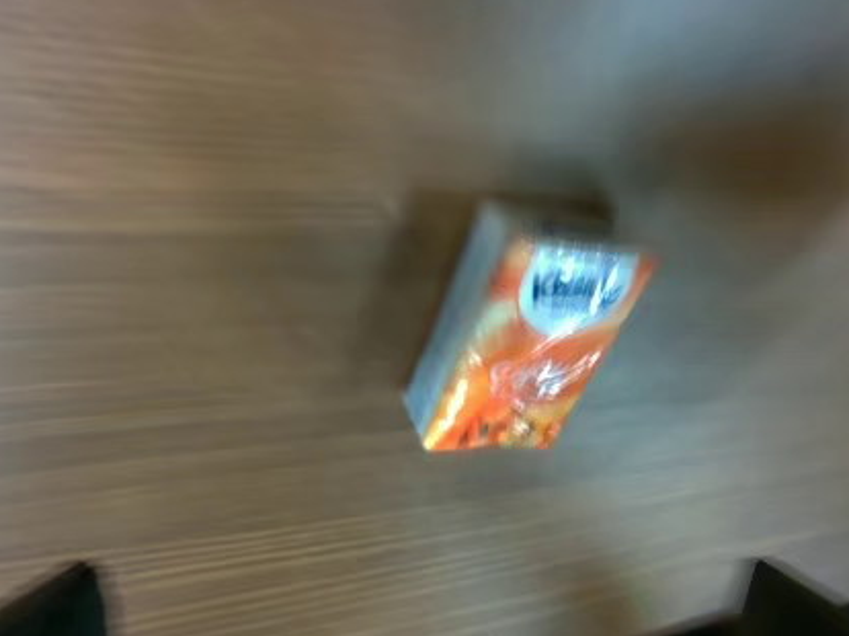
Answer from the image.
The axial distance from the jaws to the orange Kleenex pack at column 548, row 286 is 10 cm.
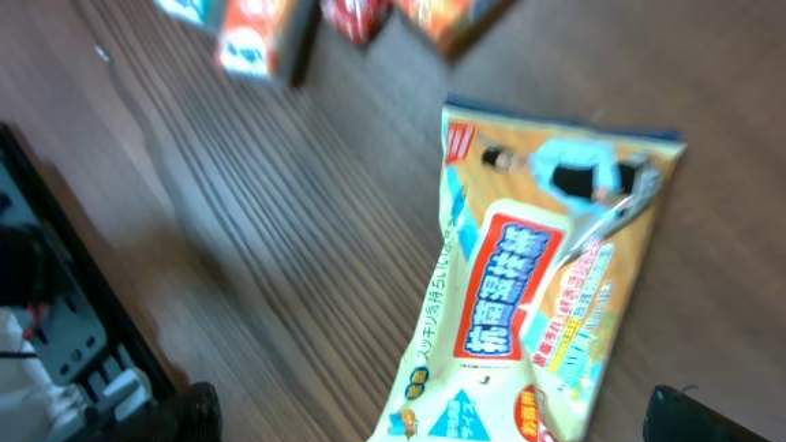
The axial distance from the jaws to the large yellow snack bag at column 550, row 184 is 15 cm.
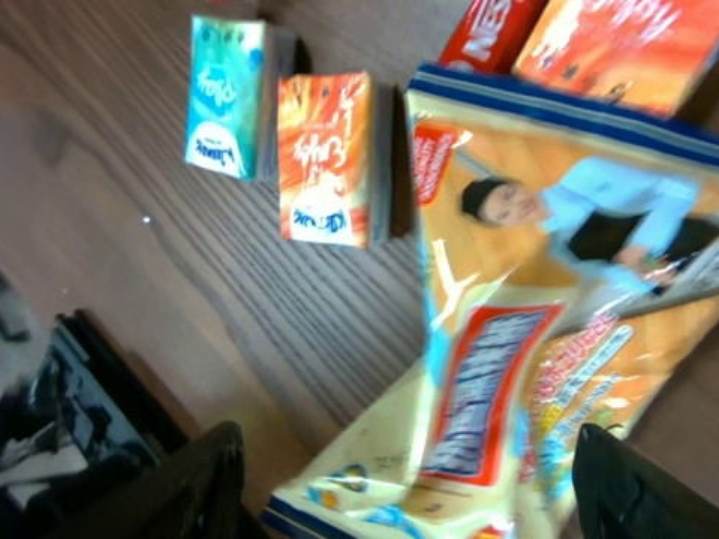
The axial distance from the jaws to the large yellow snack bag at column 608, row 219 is 7 cm.
